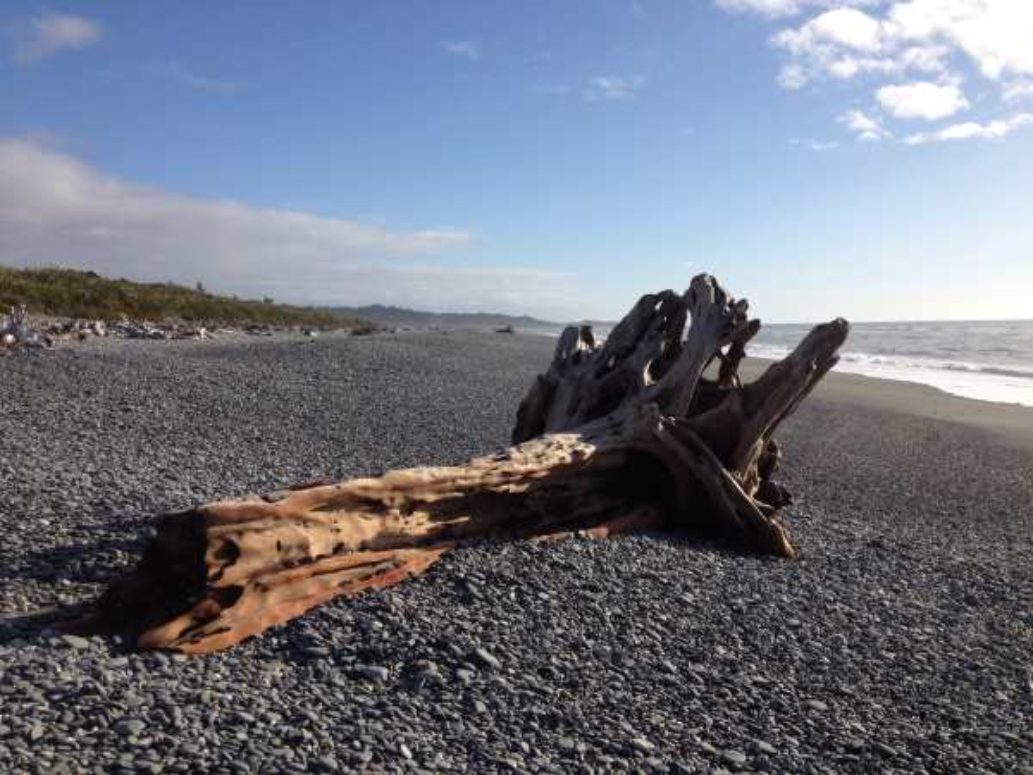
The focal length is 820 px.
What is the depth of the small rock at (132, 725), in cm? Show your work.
Edges: (114, 726), (145, 726)
Actual span: about 11.1 cm
Span in pixels = 145 - 114 = 31 px
Depth = focal length * actual span / span in pixels = 820 * 11.1 / 31 = 293.6 cm
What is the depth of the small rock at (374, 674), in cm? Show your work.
Edges: (354, 670), (389, 674)
Actual span: about 15.4 cm
Span in pixels = sqrt((389 - 354)^2 + (674 - 670)^2) = 35 px
Depth = focal length * actual span / span in pixels = 820 * 15.4 / 35 = 360.8 cm
